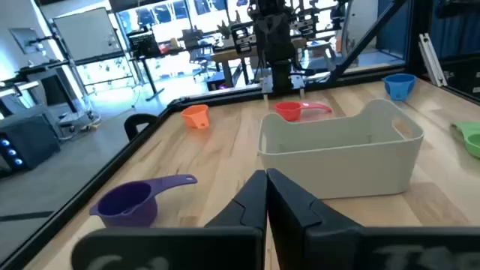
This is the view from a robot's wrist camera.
In the wrist camera image, what side-to-side and up-down translation aligns the tool tip with the handle near (160, 184)? No need to be exact.
Answer:
The offset is 13 cm left and 13 cm down.
In the wrist camera image, what side-to-side and up-down translation aligns the tool tip with the purple-blue cup near (133, 195)? No need to be exact.
Answer:
The offset is 18 cm left and 15 cm down.
Along the approach direction, how far must the gripper still advance to reach the basket near (346, 156)? No need to be exact.
Answer:
The basket near (346, 156) is 16 cm ahead.
How far left or right of the fingertips is the basket near (346, 156)? No need to be exact.
Answer:
For the basket near (346, 156): 11 cm right.
